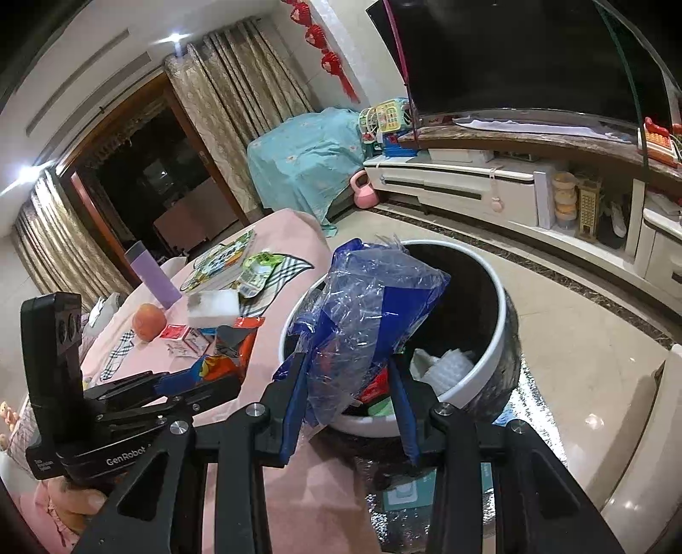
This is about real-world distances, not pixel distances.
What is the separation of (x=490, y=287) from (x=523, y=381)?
0.31m

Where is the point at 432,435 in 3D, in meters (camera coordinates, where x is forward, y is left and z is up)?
(0.068, -0.026, -0.043)

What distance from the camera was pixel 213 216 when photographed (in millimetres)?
3416

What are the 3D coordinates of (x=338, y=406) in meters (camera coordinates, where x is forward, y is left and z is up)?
(0.112, 0.004, -0.052)

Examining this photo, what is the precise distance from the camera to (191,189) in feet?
10.14

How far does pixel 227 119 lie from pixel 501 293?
264.0cm

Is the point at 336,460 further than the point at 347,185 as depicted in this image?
No

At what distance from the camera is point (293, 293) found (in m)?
0.35

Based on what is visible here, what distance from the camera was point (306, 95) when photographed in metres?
2.07

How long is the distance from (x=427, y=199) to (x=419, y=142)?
1.015 feet

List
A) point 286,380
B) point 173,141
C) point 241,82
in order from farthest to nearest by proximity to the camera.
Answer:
point 173,141 > point 241,82 > point 286,380

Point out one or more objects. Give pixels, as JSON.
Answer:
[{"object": "crumpled blue-and-clear plastic bag", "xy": [367, 307]}]

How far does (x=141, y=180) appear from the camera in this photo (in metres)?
2.61

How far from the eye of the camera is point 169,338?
33.6cm

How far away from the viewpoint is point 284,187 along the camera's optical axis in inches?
66.54

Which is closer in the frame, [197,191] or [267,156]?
[267,156]

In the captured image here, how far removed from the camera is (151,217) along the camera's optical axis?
9.692 feet

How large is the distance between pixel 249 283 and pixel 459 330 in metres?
0.31
